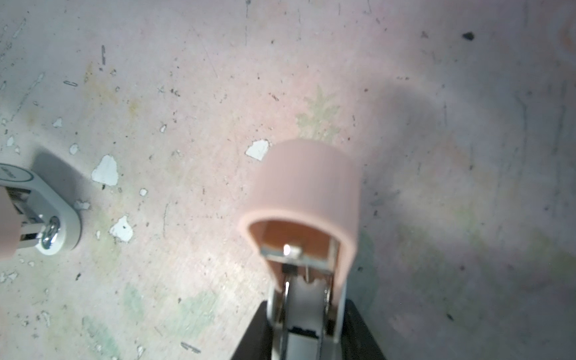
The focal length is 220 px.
The z-distance from the camera to the spot at pixel column 53, row 225 is 14 cm.
The z-distance from the camera to the spot at pixel column 337, row 39 is 10 cm.
The range from the camera to the spot at pixel column 304, row 28 is 11 cm.
The distance between the camera and the spot at pixel column 237, row 108 comes out to 12 cm.
The distance from the camera to the spot at pixel column 284, row 313 is 9 cm.
From the viewpoint of this photo, the spot at pixel column 41, row 77 is 17 cm away.
